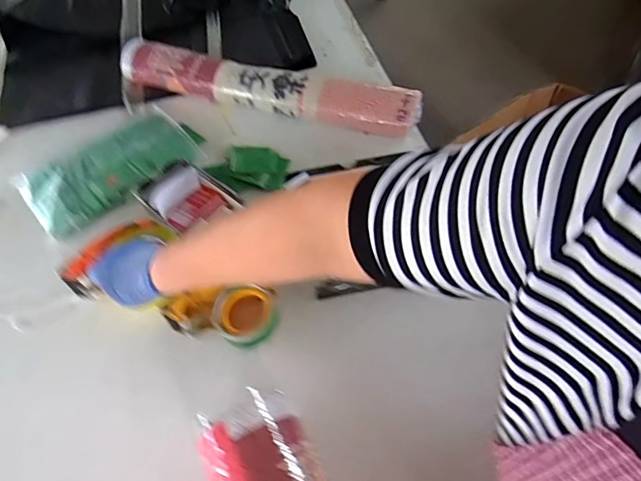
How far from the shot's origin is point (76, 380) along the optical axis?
57.0 centimetres

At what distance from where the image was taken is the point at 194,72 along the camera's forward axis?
2.706ft

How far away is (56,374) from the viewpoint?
22.57 inches

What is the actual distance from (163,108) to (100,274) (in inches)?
17.75

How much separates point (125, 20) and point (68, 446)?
2.787 feet

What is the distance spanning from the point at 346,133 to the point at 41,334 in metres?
0.59

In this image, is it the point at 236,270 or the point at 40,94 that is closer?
the point at 236,270

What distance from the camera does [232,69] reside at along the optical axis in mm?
827

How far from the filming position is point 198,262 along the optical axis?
0.43 meters

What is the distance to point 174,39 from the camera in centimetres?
95.1

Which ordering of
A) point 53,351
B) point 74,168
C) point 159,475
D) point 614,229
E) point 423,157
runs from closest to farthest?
point 614,229 → point 423,157 → point 159,475 → point 53,351 → point 74,168

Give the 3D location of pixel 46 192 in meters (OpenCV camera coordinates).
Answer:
(-0.461, -0.081, 0.718)

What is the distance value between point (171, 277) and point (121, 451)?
24.5cm

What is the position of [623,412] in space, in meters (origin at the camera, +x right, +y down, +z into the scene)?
(0.147, 0.084, 0.223)

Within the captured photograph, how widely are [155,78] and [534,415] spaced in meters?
0.83

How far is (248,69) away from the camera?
2.732 feet

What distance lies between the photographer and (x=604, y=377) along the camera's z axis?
244mm

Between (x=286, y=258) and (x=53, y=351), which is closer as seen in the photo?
(x=286, y=258)

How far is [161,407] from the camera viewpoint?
0.56m

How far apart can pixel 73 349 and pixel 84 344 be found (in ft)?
0.05

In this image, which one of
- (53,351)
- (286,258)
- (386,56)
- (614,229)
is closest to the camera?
(614,229)

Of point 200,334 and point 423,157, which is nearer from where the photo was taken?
point 423,157

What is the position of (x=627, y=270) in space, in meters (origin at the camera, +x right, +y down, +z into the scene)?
(0.136, 0.013, 0.203)
